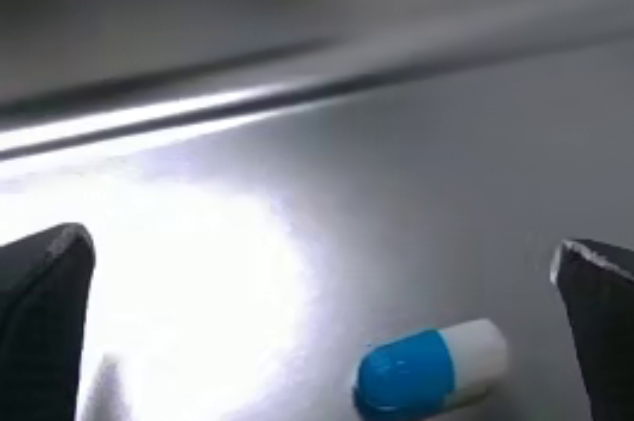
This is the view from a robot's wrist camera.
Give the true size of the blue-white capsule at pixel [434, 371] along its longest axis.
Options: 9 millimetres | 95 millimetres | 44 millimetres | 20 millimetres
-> 20 millimetres
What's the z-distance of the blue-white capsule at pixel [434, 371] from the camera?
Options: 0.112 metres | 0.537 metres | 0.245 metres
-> 0.112 metres
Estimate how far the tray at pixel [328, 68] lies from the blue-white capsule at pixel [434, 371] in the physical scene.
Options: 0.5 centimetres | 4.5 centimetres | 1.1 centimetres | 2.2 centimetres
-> 4.5 centimetres
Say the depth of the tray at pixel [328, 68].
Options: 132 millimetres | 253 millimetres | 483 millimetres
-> 132 millimetres
